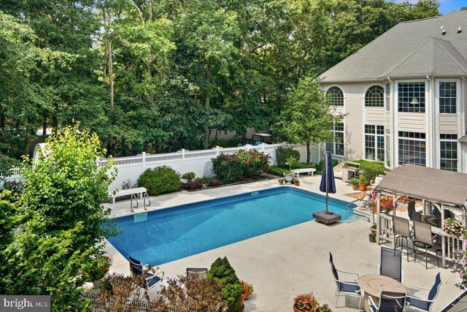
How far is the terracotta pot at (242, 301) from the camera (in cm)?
764.1
